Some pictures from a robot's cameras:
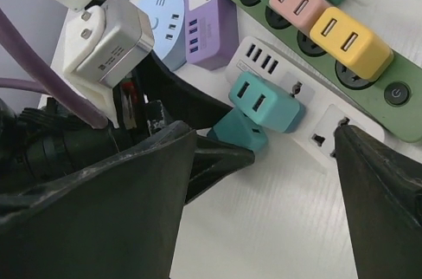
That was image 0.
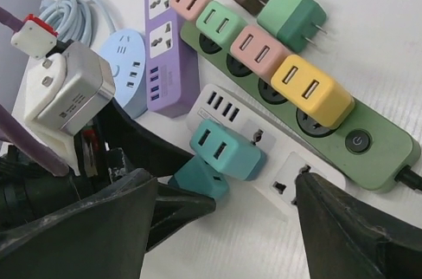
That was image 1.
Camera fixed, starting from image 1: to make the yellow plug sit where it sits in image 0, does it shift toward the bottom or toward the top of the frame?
Toward the top.

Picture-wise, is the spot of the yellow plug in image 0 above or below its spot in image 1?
Above.

